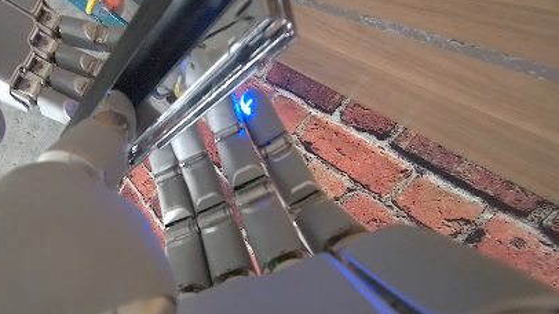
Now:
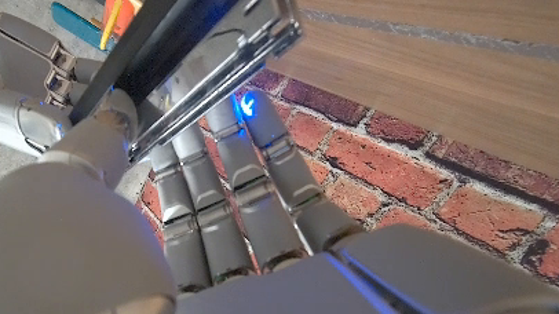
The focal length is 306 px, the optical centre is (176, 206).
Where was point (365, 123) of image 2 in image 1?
[340, 111]
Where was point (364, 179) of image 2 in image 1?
[334, 165]
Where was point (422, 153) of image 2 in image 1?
[387, 143]
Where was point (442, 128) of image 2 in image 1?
[407, 121]
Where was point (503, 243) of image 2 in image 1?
[447, 230]
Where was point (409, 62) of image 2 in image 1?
[377, 54]
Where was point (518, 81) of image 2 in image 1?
[465, 81]
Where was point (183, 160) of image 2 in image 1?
moved
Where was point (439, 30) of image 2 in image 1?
[401, 26]
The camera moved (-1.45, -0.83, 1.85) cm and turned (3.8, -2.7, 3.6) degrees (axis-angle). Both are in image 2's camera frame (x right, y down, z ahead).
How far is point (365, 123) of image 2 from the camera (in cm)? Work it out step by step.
Same point in image 1: (340, 111)
Lens distortion: small, but non-square pixels can throw off triangulation
Depth by eye ≈ 53.6 cm
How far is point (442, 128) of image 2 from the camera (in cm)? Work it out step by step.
Same point in image 1: (407, 121)
Lens distortion: small, but non-square pixels can throw off triangulation
Depth by eye ≈ 42.9 cm
